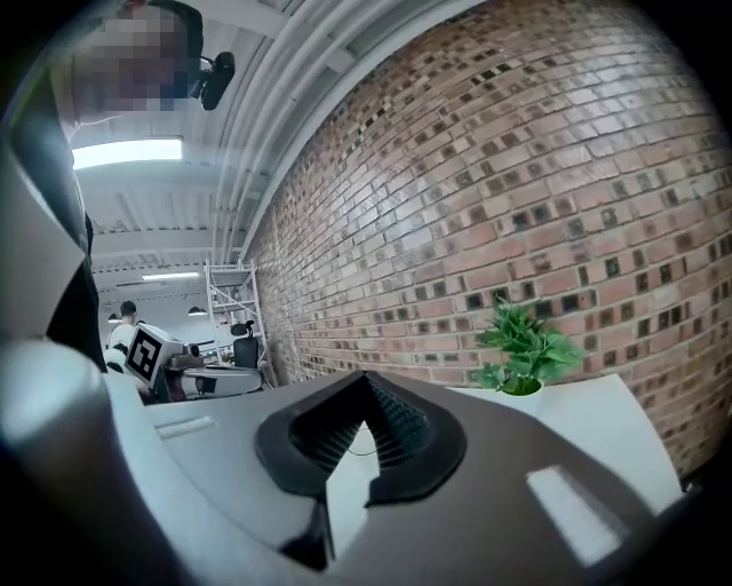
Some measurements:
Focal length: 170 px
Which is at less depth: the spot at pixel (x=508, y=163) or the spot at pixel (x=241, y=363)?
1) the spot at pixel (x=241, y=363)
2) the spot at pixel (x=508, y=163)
2)

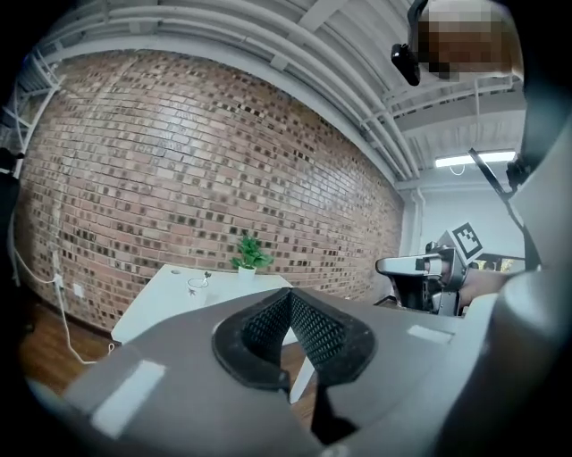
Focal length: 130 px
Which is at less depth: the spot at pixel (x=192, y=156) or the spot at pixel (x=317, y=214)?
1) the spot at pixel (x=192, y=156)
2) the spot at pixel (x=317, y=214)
1)

